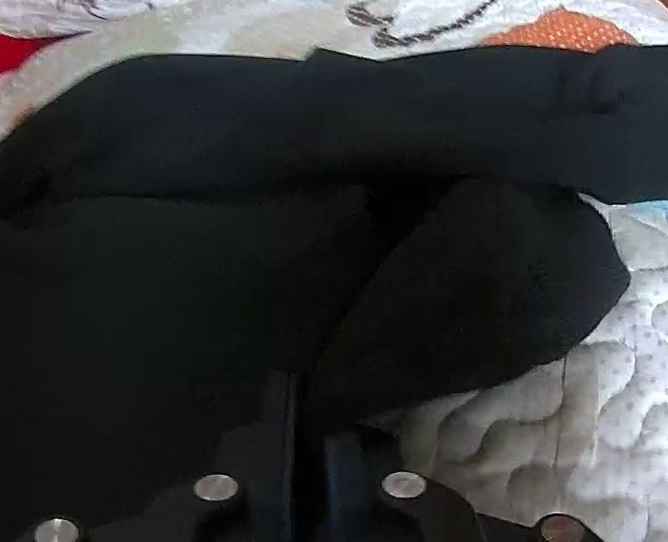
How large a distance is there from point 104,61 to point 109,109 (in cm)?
25.8

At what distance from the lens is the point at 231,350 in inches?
6.20

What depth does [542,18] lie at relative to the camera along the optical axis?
0.243 metres

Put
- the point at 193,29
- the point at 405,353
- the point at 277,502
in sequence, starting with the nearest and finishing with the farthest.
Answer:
the point at 277,502, the point at 405,353, the point at 193,29

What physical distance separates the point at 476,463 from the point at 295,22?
0.334m

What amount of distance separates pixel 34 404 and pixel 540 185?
19.5 centimetres

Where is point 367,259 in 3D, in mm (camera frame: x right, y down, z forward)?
(10, -3, 156)

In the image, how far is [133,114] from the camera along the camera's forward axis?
226mm

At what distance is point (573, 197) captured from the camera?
0.151 m

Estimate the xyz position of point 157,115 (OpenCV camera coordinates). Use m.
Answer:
(-0.080, -0.071, 0.220)

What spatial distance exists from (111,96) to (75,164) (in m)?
0.041

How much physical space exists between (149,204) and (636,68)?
201 mm

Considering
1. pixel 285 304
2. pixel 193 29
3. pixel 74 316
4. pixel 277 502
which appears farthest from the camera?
pixel 193 29

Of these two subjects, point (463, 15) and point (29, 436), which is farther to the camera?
point (463, 15)

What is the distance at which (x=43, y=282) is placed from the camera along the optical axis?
0.208m

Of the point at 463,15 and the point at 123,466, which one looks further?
the point at 463,15

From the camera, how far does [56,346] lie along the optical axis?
0.604 feet

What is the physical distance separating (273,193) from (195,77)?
8.4 cm

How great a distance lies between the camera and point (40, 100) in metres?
0.426

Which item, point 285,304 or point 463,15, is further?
point 463,15

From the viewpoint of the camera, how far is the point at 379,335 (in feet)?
0.434

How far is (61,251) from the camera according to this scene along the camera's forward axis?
8.40 inches

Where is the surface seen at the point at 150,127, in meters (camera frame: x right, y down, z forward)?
(-0.084, -0.066, 0.220)
